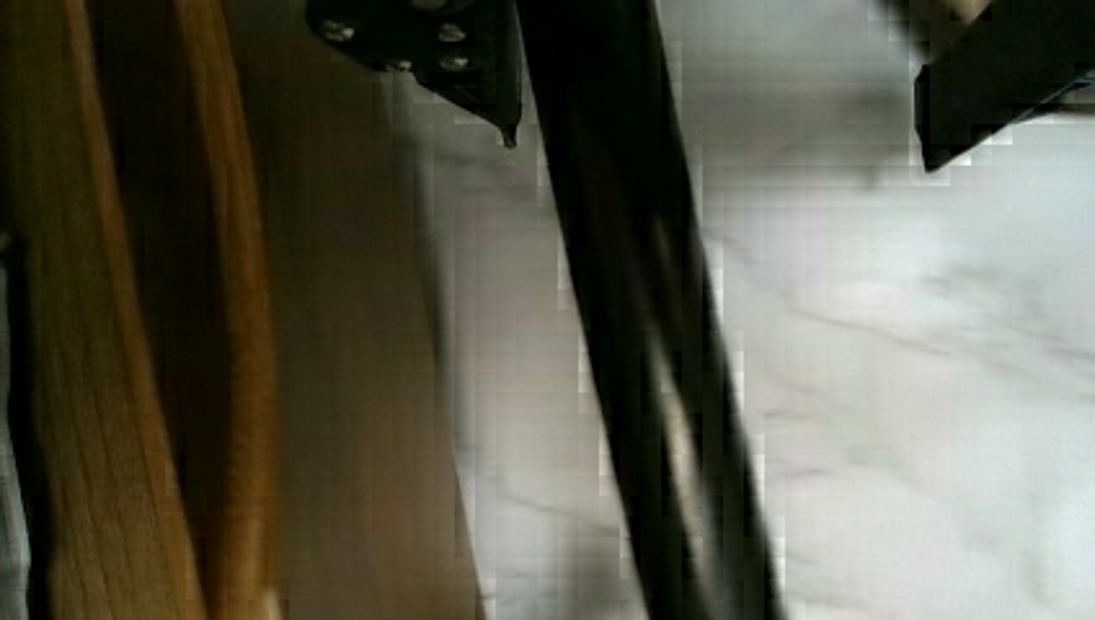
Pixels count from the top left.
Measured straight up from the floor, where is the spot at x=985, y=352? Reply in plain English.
Relative to the floor, the height of the spot at x=985, y=352 is 0 millimeters.
